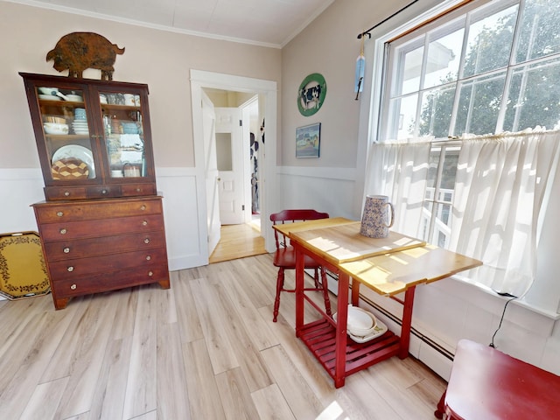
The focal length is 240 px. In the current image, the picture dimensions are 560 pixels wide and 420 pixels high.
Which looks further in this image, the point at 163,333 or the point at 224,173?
the point at 224,173

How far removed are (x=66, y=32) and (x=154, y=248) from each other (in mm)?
1914

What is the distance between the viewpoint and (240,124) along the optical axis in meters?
4.03

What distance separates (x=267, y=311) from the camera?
196cm

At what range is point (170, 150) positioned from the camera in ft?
8.06

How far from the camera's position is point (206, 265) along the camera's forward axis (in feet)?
9.18

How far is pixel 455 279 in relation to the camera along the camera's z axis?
1.23 metres

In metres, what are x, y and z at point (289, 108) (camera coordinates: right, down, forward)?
(0.10, -1.12, 2.71)

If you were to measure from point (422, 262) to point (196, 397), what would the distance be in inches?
50.2

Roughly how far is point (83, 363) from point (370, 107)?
7.88 ft

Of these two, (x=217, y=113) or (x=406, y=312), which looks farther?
(x=217, y=113)

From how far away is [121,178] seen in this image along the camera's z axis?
208 centimetres

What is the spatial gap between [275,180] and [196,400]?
2.25 m

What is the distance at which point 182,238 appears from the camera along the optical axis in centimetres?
267

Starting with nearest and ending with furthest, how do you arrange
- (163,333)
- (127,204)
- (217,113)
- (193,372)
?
1. (193,372)
2. (163,333)
3. (127,204)
4. (217,113)

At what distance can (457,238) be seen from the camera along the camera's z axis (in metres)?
1.23

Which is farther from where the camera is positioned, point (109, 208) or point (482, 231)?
point (109, 208)

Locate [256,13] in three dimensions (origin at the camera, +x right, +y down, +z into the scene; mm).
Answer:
(-198, -1679, 2086)

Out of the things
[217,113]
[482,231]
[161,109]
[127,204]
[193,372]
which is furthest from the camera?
[217,113]

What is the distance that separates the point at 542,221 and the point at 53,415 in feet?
7.53

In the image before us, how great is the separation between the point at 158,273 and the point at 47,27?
2.19 meters

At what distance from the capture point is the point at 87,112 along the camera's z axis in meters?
1.92

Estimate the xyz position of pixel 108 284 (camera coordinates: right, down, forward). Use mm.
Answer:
(-1438, 629, 2053)
